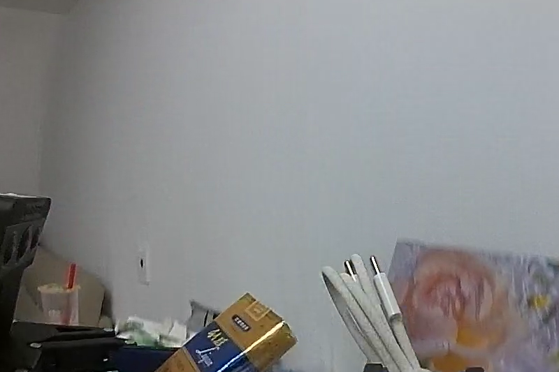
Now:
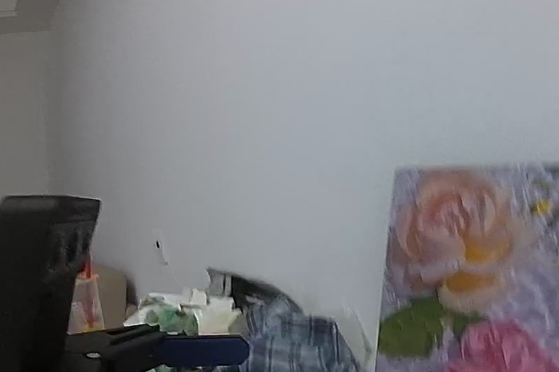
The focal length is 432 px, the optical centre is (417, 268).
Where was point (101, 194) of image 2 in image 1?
[93, 198]
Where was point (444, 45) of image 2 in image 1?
[464, 123]
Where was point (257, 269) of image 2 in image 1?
hidden
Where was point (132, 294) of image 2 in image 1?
[108, 307]
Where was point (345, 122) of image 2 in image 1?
[353, 182]
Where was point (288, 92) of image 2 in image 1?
[300, 140]
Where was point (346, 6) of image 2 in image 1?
[372, 64]
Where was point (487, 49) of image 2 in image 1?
[507, 134]
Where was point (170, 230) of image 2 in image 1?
[157, 252]
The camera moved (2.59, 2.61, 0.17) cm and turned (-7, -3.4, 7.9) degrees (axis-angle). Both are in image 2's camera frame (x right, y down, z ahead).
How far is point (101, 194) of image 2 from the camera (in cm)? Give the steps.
In image 1: (93, 198)
Lens distortion: too large to triangulate
Depth ≈ 119.0 cm
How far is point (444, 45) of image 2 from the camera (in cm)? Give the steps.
In image 1: (464, 123)
Lens distortion: too large to triangulate
Depth ≈ 49.2 cm
